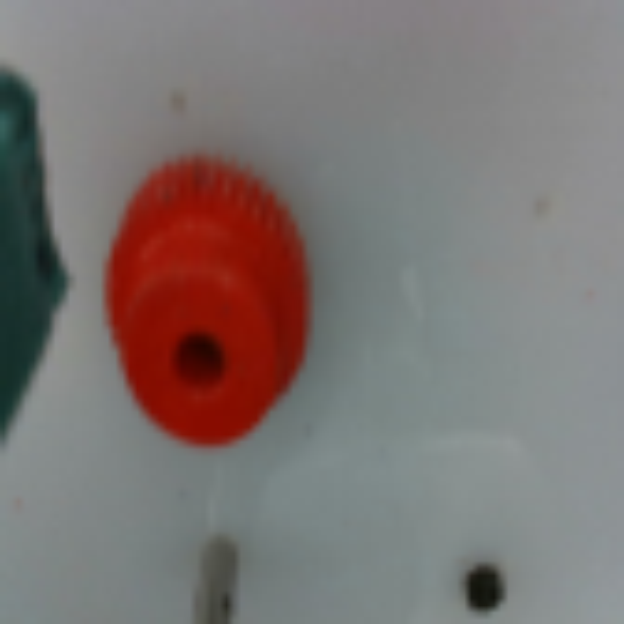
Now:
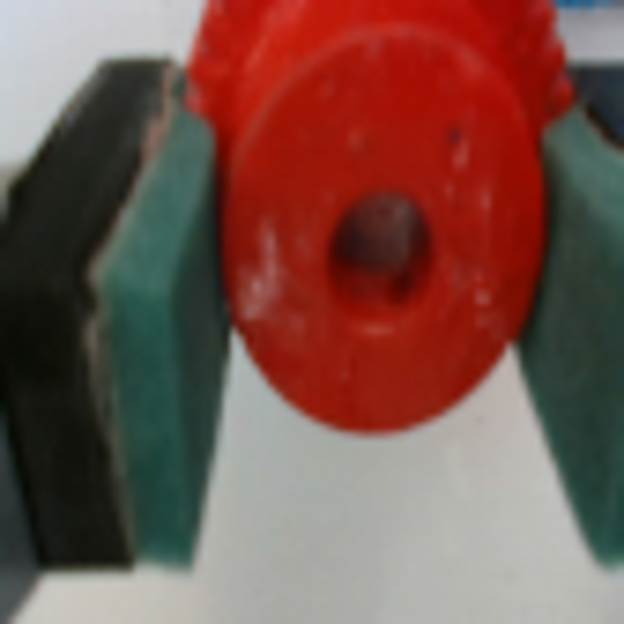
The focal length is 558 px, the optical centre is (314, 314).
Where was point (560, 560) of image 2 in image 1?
out of view
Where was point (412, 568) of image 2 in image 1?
out of view
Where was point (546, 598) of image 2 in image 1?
out of view
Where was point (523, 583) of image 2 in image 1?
out of view
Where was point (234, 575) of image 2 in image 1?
out of view
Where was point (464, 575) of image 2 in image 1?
out of view
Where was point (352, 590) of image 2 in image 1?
out of view
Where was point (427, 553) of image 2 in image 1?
out of view
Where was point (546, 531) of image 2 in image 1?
out of view
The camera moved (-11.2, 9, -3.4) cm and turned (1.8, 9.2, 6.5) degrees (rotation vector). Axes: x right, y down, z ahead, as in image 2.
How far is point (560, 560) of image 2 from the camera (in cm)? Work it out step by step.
In image 1: out of view, so can't triangulate
Depth ≈ 40.0 cm
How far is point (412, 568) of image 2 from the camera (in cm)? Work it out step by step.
In image 1: out of view, so can't triangulate
Depth ≈ 39.2 cm
